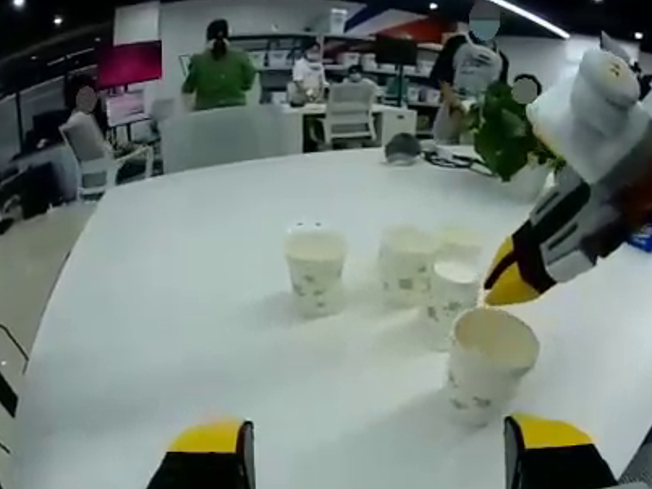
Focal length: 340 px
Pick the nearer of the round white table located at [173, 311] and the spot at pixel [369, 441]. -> the spot at pixel [369, 441]
